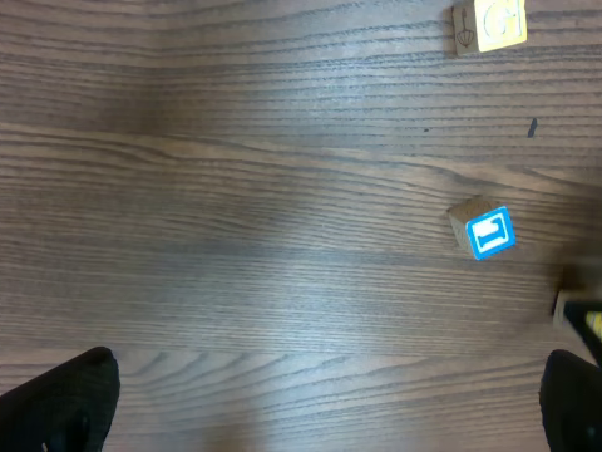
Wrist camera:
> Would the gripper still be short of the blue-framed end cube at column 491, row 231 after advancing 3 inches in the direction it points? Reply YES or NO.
YES
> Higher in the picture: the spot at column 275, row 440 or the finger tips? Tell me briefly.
The finger tips are higher in the picture.
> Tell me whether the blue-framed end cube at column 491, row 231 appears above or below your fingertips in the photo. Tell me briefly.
In the photo, the blue-framed end cube at column 491, row 231 is above the fingertips.
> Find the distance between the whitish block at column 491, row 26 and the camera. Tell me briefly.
Depth: 9.2 inches.
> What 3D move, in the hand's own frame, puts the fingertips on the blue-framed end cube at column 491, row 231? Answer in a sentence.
You'd move 4.5 inches right, 2.0 inches down and 6.9 inches forward.
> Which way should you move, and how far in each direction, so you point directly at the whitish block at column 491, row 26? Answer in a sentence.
Jog 3.8 inches right and 2.9 inches up.
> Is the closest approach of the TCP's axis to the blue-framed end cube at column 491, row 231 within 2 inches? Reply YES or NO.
NO
